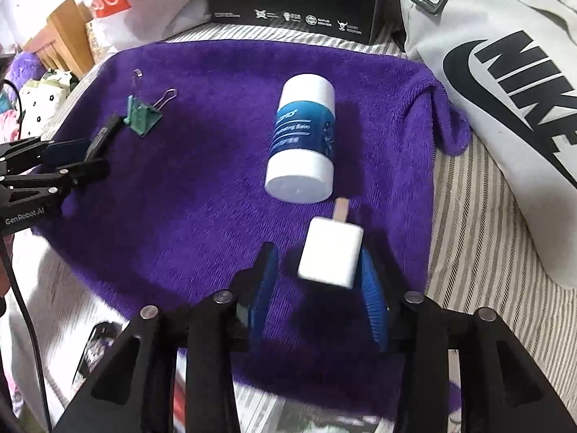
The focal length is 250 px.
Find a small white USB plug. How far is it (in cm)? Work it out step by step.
Position in the image: (331, 255)
Opposite edges: (307, 235), (360, 247)
Size in pixels = √((360 - 307)² + (247 - 235)²) = 54 px
Physical size ≈ 2.5 cm
Depth = focal length · physical size / size in pixels = 250 · 2.5 / 54 = 11.6 cm
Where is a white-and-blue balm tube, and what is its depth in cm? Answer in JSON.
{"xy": [303, 141], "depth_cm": 12.5}
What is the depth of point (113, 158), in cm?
16.5
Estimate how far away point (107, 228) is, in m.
0.14
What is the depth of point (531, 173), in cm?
11.8
